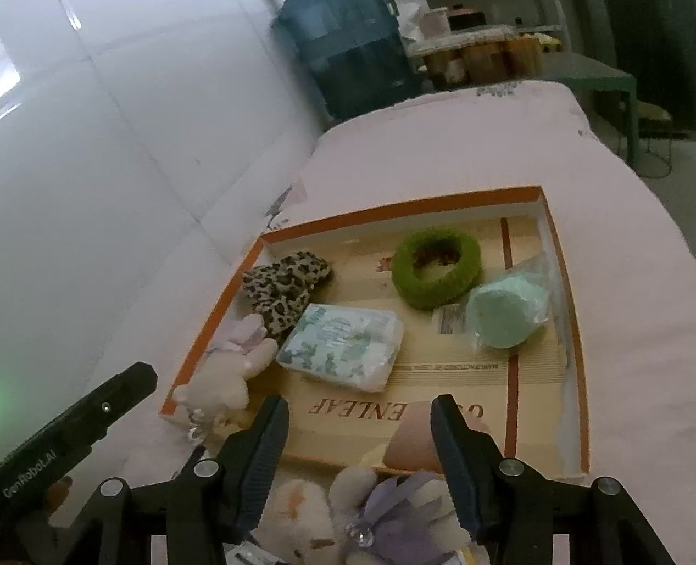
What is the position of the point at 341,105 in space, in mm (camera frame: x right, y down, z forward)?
(-21, -465, 803)

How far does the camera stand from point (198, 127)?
1.462 ft

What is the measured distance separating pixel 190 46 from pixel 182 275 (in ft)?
1.301

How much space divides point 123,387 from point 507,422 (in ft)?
0.676

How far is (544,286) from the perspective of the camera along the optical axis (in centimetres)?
16.5

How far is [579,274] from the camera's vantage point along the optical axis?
0.207 metres

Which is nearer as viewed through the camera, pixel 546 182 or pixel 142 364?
pixel 142 364

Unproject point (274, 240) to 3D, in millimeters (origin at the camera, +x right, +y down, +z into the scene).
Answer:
(-82, -48, 372)

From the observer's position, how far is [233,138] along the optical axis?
0.516m

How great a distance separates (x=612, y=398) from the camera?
0.138 meters

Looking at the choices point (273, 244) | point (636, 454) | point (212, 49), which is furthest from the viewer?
point (212, 49)

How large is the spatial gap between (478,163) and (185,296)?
399 millimetres

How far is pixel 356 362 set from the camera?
0.199 meters

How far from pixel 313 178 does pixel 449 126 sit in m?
0.238

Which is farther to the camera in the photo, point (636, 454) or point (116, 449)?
point (116, 449)

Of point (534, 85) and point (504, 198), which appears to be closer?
point (504, 198)

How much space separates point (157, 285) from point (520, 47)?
0.844 m

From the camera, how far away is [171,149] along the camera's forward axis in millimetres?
398

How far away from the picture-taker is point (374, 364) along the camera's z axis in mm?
194

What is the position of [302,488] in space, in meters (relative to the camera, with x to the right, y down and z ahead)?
(-0.024, 0.103, 0.147)

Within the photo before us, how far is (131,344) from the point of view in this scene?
1.042ft

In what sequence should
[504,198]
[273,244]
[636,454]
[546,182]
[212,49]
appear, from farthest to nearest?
[212,49]
[273,244]
[546,182]
[504,198]
[636,454]

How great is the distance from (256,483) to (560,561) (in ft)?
0.481
